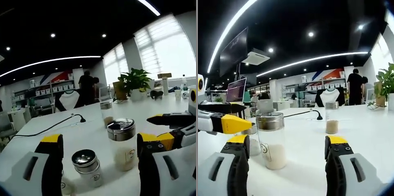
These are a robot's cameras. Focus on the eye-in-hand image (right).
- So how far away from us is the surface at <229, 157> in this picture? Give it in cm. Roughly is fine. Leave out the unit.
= 5
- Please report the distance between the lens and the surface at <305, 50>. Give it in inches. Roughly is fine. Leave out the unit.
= 133
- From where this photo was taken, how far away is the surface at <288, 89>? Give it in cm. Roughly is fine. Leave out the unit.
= 551
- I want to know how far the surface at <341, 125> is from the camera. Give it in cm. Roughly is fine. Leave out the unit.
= 37
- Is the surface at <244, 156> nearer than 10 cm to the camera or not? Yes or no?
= Yes
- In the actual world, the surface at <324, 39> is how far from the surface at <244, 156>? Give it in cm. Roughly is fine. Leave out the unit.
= 357
